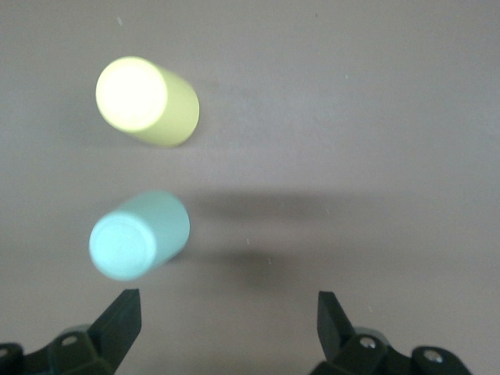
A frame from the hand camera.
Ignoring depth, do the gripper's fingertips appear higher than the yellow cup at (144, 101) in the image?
no
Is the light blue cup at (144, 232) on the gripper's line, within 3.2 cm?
no
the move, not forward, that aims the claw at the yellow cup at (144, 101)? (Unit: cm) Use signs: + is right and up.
(-7, 12)
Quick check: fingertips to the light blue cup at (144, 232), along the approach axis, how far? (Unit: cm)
8
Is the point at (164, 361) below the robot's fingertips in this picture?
yes
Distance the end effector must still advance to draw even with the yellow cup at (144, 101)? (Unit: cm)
8
